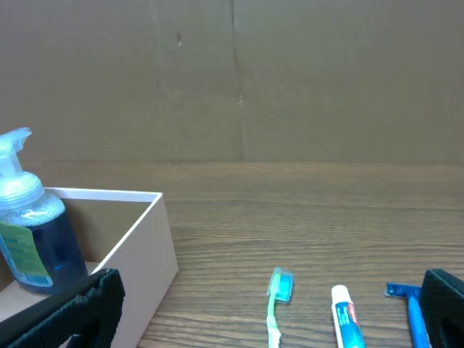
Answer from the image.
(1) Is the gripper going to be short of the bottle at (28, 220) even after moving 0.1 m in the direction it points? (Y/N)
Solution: Y
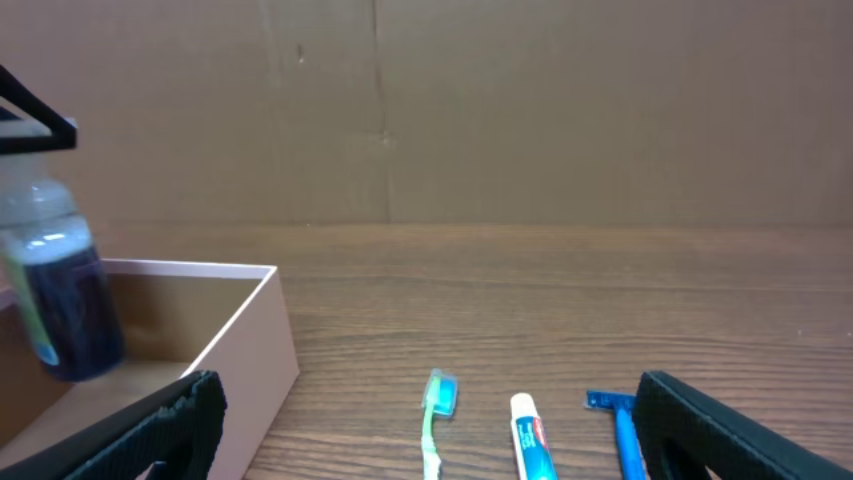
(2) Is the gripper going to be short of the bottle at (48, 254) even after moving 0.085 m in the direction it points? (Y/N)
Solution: Y
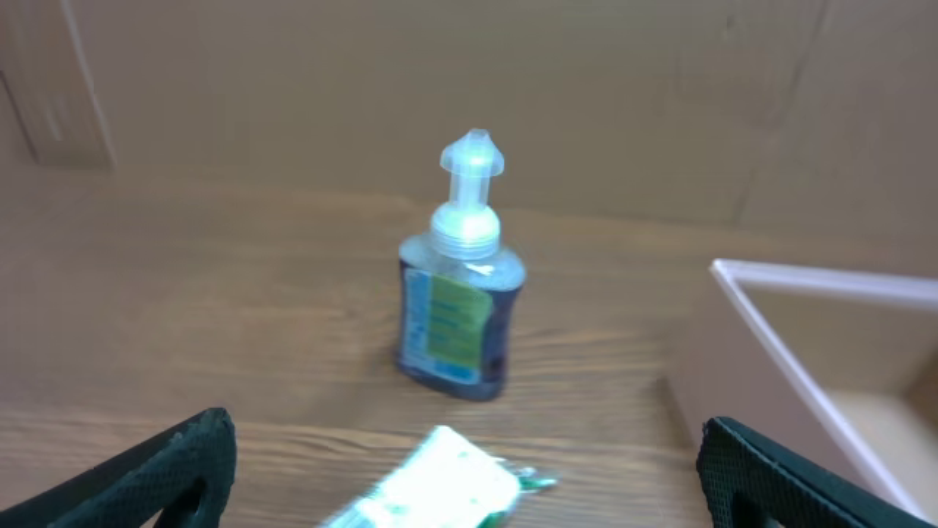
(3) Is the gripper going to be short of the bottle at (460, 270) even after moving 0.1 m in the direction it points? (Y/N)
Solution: Y
